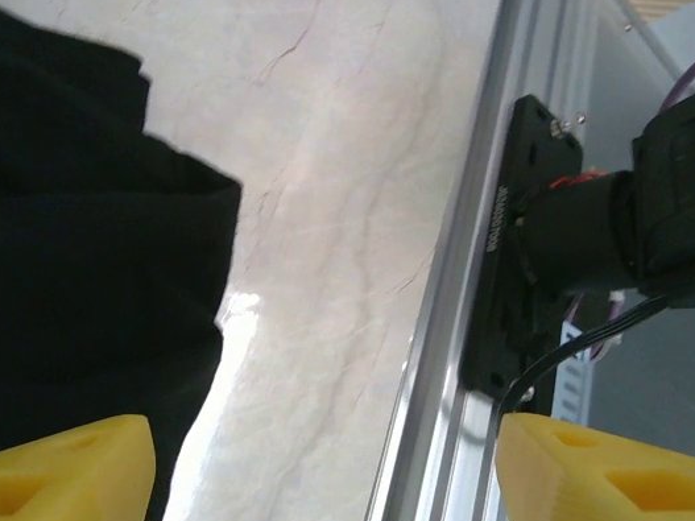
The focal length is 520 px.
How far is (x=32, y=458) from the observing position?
7.2cm

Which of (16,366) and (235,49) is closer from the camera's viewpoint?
(16,366)

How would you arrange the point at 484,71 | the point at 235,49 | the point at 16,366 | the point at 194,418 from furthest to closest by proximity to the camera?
the point at 484,71, the point at 235,49, the point at 194,418, the point at 16,366

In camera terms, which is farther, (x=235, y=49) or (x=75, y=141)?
(x=235, y=49)

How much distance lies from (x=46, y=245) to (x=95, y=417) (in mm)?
54

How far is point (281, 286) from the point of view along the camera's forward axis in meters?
0.211

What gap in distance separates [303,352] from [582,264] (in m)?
0.152

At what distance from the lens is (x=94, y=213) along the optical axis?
159mm

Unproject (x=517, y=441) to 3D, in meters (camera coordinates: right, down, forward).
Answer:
(0.028, 0.030, 0.088)

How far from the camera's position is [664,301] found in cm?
23.4

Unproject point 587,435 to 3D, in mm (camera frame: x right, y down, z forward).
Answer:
(37, 27, 82)

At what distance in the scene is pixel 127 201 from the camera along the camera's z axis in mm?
166

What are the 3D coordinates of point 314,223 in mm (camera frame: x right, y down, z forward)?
(-15, -16, 226)

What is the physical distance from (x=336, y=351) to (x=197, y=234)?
0.264 ft

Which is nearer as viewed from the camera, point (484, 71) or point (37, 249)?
point (37, 249)

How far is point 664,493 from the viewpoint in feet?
0.244

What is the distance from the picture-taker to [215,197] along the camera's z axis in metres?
0.187

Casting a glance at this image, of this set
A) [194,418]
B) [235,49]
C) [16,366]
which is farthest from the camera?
[235,49]

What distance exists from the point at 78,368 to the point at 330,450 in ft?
0.346

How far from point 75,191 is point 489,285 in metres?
0.208

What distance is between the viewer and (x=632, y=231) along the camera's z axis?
0.820 ft

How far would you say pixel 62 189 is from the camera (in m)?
0.158

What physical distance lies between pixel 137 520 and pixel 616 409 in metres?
0.356
